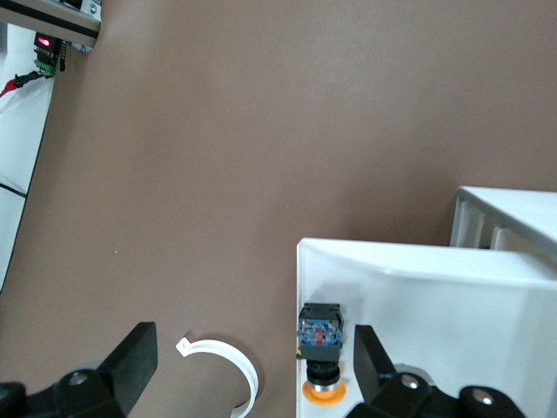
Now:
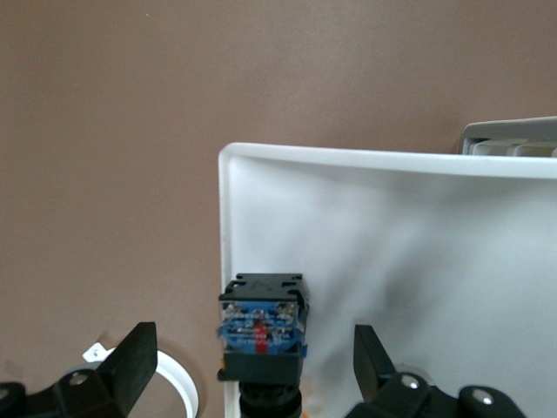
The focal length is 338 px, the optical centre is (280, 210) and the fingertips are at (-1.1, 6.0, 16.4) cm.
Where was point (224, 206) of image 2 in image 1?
[299, 269]
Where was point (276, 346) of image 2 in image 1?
[327, 342]
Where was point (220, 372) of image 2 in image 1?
[297, 354]
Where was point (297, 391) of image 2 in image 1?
[337, 366]
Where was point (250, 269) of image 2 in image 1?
[311, 300]
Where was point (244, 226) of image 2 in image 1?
[310, 279]
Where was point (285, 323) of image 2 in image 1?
[331, 330]
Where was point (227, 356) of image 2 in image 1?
[301, 346]
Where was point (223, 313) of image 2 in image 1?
[299, 325]
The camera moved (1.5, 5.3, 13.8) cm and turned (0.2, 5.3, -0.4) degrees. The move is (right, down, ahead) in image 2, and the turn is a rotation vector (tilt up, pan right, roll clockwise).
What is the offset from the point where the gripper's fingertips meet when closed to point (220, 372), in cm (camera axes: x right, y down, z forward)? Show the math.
Match in image 1: (297, 354)
Lens distortion: small
Corrected for the turn = (297, 354) rotated by (-0.2, -5.3, 0.4) degrees = (265, 355)
Shift in x = 265 - 220 = 45 px
Pixels from centre = 265 - 280 = -15 px
Depth = (focal length * move right - pixels from centre * move ahead) / shift = (338 * 1.5 - (-15) * 13.8) / 45 = (507 - (-207)) / 45 = 714 / 45 = 15.9 cm
Right of the camera = (x - centre x) * depth / focal length = (220 - 280) * 15.9 / 338 = -2.8 cm
Down from the camera = (y - centre y) * depth / focal length = (372 - 210) * 15.9 / 338 = 7.6 cm
Offset = (right, down, depth) - fingertips = (-2.8, 7.6, 15.9) - (-1.1, 6.0, 16.4) = (-1.7, 1.6, -0.5) cm
Between the fingers? maybe
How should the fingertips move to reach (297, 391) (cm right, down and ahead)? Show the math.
Match in image 1: (337, 366)
Lens distortion: small
Corrected for the turn = (337, 366) rotated by (-0.2, -5.3, 0.4) degrees = (304, 366)
Shift in y = 366 - 391 = -25 px
Pixels from centre = 366 - 210 = 156 px
Depth = (focal length * move down - pixels from centre * move ahead) / shift = (338 * 5.3 - 156 * 13.8) / (-25) = (1791.4 - 2152.8) / (-25) = -361.4 / (-25) = 14.5 cm
Right of the camera = (x - centre x) * depth / focal length = (297 - 280) * 14.5 / 338 = 0.7 cm
Down from the camera = (y - centre y) * depth / focal length = (391 - 210) * 14.5 / 338 = 7.8 cm
Offset = (right, down, depth) - fingertips = (0.7, 7.8, 14.5) - (-1.1, 6.0, 16.4) = (1.8, 1.8, -1.9) cm
Between the fingers? maybe
